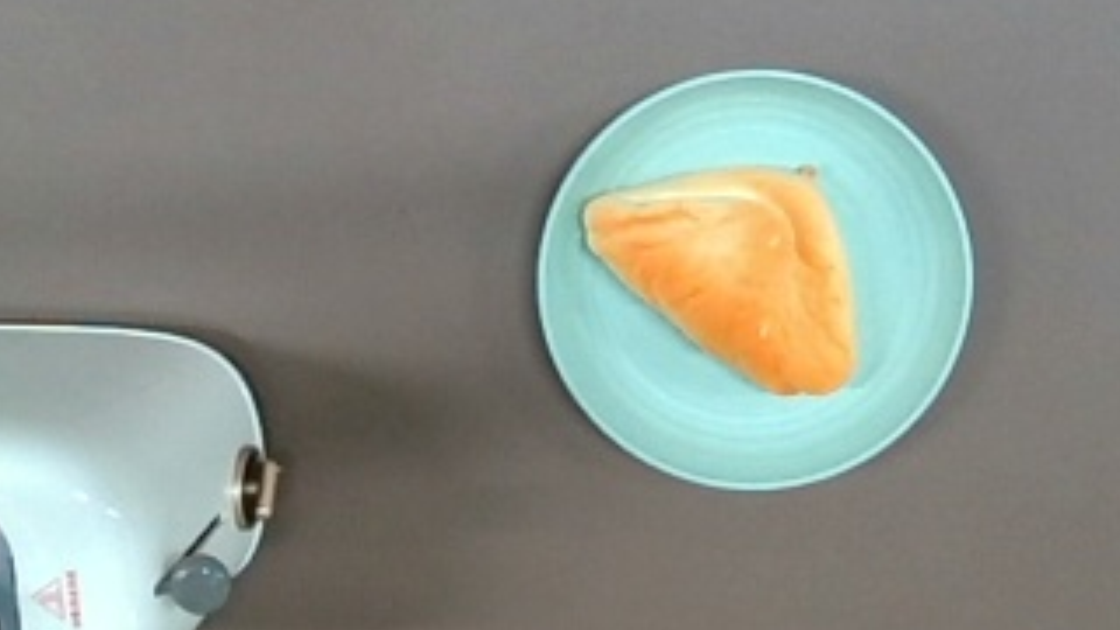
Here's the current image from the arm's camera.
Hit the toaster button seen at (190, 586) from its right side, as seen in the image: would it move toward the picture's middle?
no

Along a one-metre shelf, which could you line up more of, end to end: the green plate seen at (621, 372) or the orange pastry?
the orange pastry

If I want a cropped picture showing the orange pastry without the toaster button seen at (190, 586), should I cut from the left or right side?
left

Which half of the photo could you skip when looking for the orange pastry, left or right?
left

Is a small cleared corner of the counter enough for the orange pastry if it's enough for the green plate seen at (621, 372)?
yes

